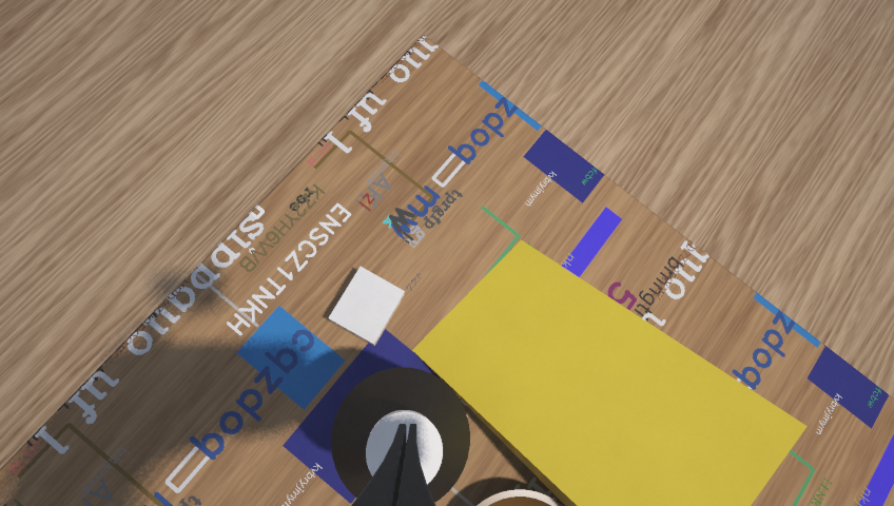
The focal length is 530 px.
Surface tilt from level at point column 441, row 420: 58°
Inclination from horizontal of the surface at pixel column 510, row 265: 29°
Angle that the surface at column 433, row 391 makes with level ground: 58°
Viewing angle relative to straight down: 15°
